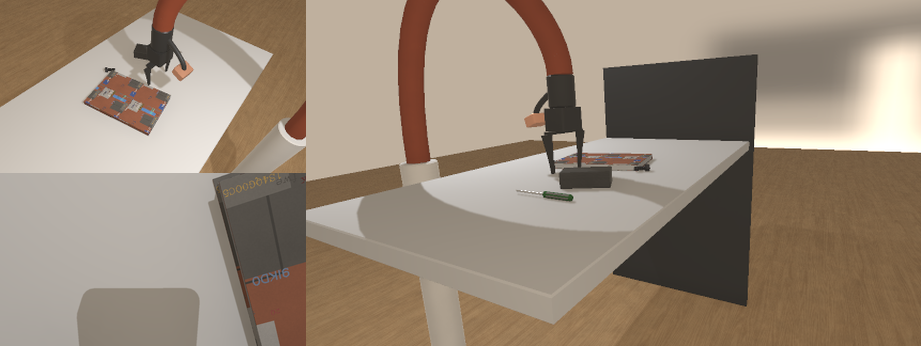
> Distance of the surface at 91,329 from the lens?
0.130 metres
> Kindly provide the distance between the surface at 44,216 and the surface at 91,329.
0.059 metres
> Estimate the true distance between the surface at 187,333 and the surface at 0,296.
0.092 metres
